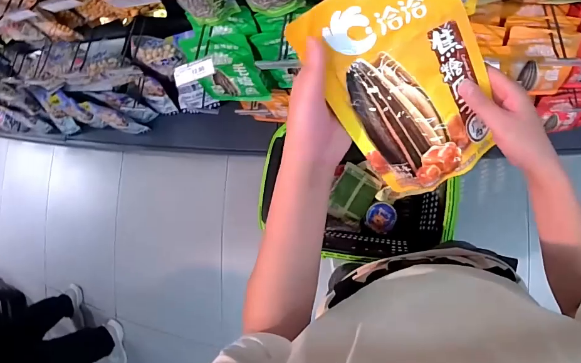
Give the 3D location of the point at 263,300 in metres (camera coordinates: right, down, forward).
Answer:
(-0.033, 0.128, 0.402)

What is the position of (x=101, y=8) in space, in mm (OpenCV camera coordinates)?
(-502, -393, 823)

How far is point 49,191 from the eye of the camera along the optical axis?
1827 millimetres

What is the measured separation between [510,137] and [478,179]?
3.522ft

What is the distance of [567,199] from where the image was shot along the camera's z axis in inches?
12.58

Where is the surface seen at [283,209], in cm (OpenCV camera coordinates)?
(-0.7, 2.7, 37.8)

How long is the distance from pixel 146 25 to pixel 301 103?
30.15 inches

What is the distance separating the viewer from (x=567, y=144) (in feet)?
3.77

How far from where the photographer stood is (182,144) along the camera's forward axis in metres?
1.61

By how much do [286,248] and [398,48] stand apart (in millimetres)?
222

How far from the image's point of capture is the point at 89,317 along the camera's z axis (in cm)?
167.5

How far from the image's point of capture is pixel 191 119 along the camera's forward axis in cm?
156.2

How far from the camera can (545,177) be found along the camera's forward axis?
1.036 feet

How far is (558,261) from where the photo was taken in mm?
356

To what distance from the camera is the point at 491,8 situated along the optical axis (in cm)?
70.0
